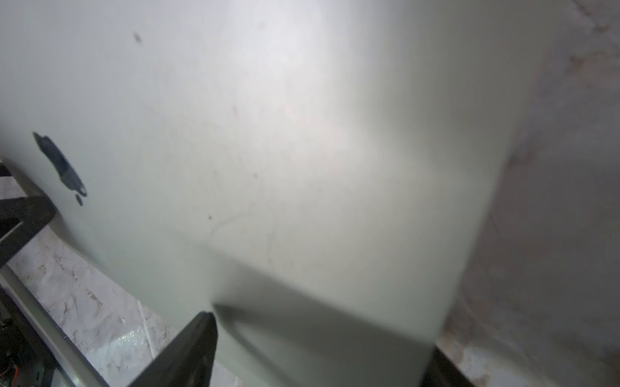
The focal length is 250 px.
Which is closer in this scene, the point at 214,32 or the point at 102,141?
the point at 214,32

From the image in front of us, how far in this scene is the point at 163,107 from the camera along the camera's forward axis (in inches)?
2.11

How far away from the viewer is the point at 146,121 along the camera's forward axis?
0.059 metres

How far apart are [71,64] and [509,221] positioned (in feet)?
0.580

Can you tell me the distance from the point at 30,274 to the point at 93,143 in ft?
1.392

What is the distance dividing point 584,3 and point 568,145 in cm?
6.1

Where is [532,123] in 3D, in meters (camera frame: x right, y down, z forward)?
(0.106, -0.032, 0.120)

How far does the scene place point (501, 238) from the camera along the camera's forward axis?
0.124 metres

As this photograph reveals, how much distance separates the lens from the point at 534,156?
0.392 feet

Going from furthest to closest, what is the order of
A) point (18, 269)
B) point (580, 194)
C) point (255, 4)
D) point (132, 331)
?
1. point (18, 269)
2. point (132, 331)
3. point (580, 194)
4. point (255, 4)

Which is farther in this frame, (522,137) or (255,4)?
(522,137)

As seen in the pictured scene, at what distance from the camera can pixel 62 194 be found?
0.435 ft

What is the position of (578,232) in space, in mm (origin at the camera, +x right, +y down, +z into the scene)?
(117, 16, 113)

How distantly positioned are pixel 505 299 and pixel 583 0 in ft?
0.438

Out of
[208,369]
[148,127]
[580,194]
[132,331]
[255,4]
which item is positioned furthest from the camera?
[132,331]

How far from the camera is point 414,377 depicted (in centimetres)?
6.5

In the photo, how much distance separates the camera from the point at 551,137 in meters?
0.117

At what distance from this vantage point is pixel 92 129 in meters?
0.073

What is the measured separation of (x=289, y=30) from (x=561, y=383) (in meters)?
0.168

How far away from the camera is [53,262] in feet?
1.006

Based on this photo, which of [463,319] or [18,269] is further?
[18,269]

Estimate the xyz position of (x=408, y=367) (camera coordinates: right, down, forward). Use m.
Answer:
(0.025, 0.041, 0.064)
